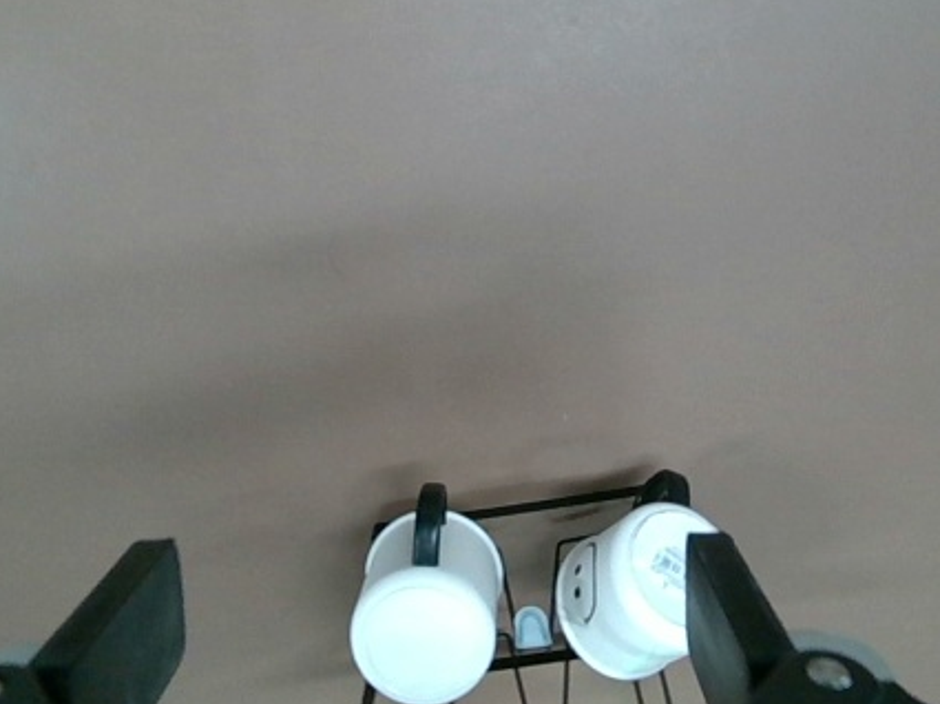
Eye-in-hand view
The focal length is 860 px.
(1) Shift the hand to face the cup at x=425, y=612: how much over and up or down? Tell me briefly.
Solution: About 2.5 cm left and 19.2 cm down.
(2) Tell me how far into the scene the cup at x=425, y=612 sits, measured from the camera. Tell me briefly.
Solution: The cup at x=425, y=612 sits about 49.1 cm away.
